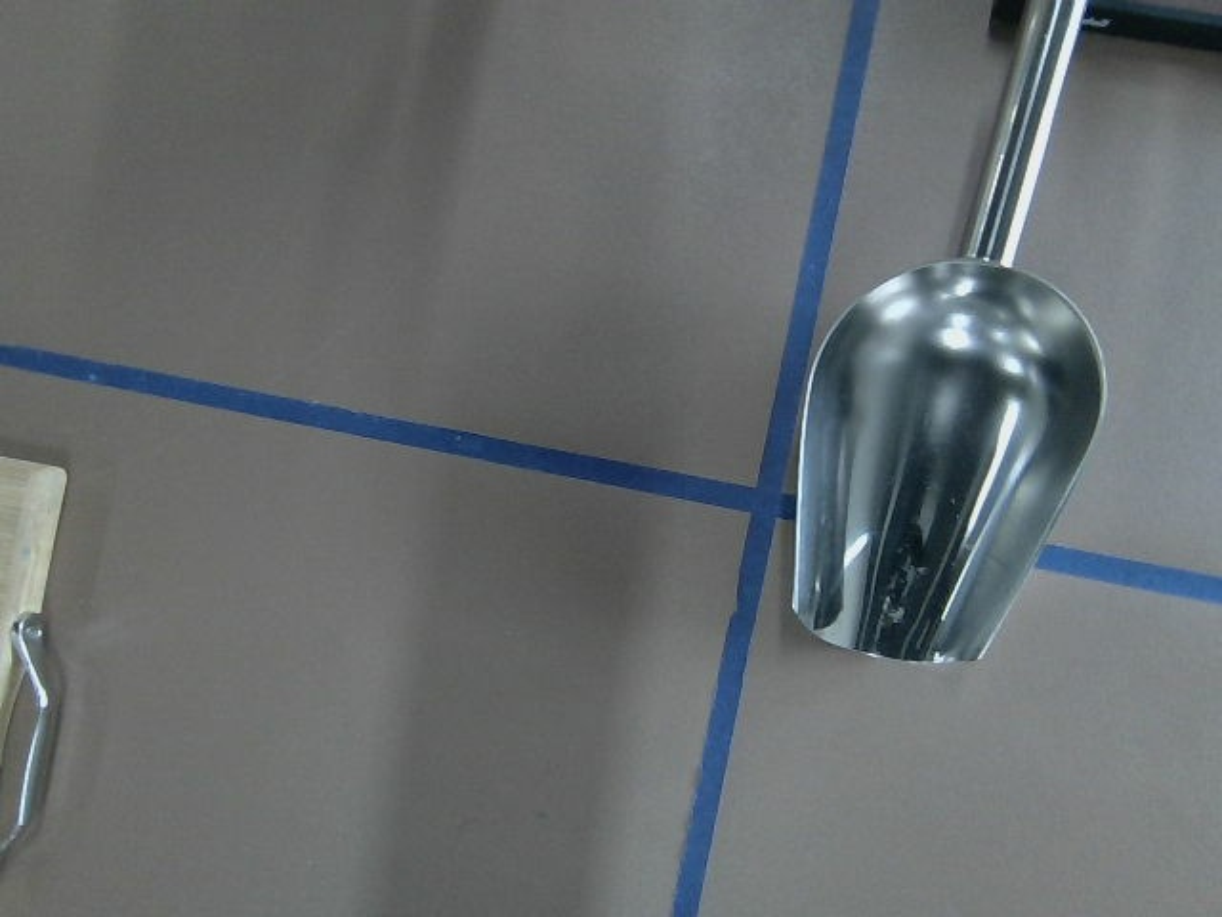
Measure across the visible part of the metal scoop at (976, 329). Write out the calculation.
Actual span ≈ 8.0 cm
Edge pixels: (876, 288), (1102, 381)
Span in pixels = √((1102 - 876)² + (381 - 288)²) = 244 px
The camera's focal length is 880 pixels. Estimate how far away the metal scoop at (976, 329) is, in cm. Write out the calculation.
Distance = focal length × actual span / span in pixels = 880 × 8.0 / 244 = 28.9 cm
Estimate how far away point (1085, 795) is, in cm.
33.1
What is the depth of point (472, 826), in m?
0.354
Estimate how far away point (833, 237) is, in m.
0.347
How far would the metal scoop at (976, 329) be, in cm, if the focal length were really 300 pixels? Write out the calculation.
Distance = focal length × actual span / span in pixels = 300 × 8.0 / 244 = 9.8 cm
